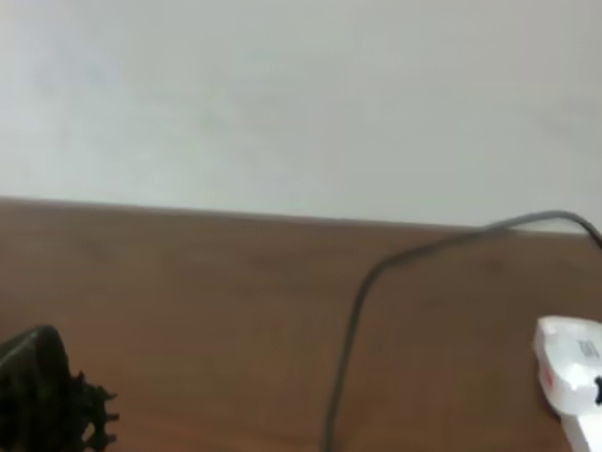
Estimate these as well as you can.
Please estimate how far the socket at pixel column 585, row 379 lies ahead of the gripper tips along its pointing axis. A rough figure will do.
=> About 18 centimeters.
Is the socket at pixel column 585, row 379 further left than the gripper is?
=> No.
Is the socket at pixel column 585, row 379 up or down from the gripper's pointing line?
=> Down.
